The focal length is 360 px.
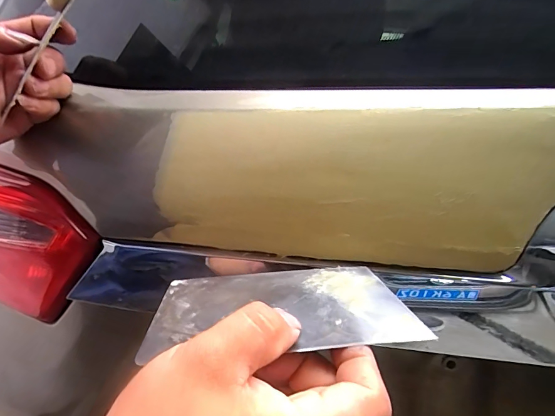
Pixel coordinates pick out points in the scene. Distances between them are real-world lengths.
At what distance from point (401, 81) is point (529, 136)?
89mm

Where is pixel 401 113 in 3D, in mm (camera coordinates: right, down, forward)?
(82, -62, 235)

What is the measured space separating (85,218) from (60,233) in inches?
0.90

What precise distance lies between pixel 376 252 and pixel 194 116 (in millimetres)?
162

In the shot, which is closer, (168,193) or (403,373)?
(168,193)

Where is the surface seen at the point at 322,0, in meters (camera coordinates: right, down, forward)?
(0.084, -0.386, 0.662)

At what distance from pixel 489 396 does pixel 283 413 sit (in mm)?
258

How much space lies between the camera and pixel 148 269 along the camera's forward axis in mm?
279

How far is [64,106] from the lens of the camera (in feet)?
0.982

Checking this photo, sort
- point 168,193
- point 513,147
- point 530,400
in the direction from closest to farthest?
point 513,147, point 168,193, point 530,400

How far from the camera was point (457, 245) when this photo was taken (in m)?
0.224

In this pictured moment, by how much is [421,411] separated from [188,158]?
286 mm

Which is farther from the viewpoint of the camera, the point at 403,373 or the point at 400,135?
the point at 403,373

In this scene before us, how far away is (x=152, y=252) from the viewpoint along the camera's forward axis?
0.896 feet

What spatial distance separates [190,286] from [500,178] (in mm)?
203

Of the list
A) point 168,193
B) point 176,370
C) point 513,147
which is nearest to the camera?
point 176,370

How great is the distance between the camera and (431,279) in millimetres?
235

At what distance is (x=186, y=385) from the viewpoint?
0.128 m

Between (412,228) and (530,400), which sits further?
(530,400)

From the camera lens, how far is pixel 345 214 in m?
0.234

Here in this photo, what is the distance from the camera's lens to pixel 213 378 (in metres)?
0.131

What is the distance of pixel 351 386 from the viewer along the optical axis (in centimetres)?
14.2

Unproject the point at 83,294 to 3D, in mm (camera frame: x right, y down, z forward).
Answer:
(-162, 72, 298)
